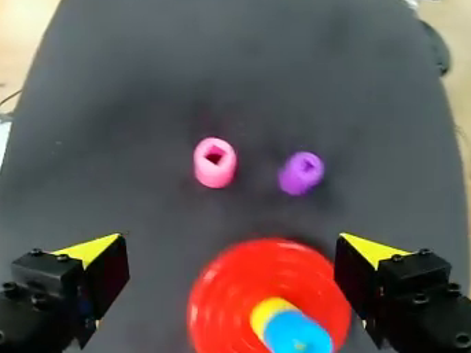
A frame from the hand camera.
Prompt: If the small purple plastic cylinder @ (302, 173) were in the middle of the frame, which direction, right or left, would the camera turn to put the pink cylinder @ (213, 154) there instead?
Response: left

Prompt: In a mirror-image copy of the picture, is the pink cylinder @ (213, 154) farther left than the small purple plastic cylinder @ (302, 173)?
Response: no

